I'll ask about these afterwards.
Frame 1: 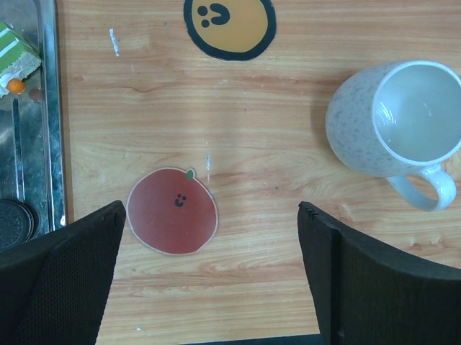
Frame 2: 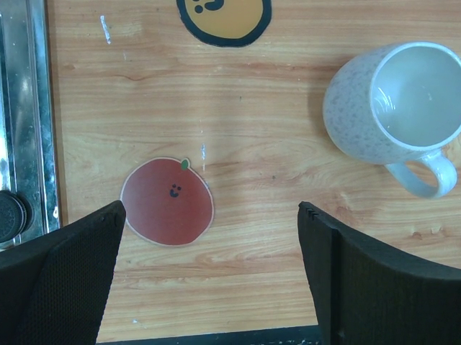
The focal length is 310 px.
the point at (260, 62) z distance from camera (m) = 0.293
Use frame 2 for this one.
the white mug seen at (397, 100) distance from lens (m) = 0.289
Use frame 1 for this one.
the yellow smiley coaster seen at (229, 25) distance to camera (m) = 0.295
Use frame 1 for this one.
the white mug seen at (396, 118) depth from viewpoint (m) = 0.298
